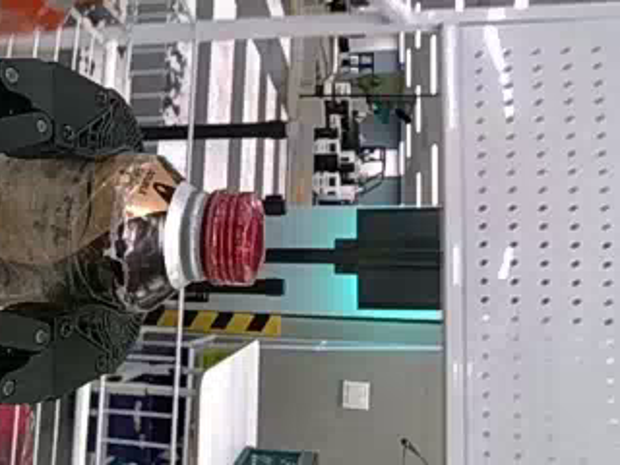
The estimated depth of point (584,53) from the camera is 38.6 cm.
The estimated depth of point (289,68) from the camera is 678.2 cm.
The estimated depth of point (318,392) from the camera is 199.9 cm.
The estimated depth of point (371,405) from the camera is 195.5 cm.
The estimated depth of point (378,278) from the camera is 133.8 cm.
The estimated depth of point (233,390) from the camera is 129.7 cm.
